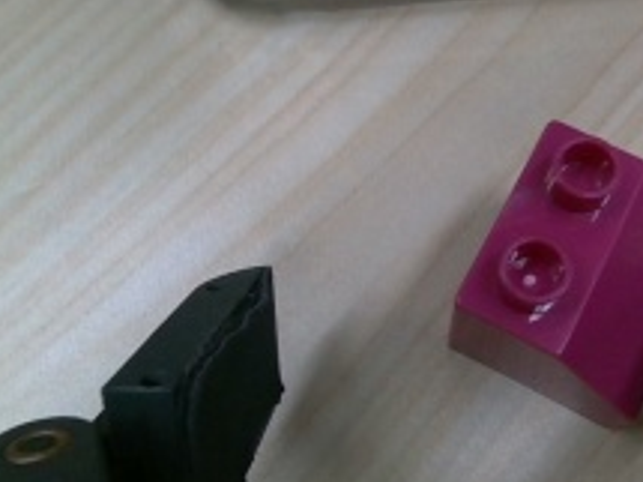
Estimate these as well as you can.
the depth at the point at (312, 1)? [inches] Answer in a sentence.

The distance between the lens and the point at (312, 1) is 5.5 inches.

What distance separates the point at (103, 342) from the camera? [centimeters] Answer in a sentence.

From where the picture was taken, the point at (103, 342) is about 12.2 centimeters away.

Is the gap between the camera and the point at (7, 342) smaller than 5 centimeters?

No

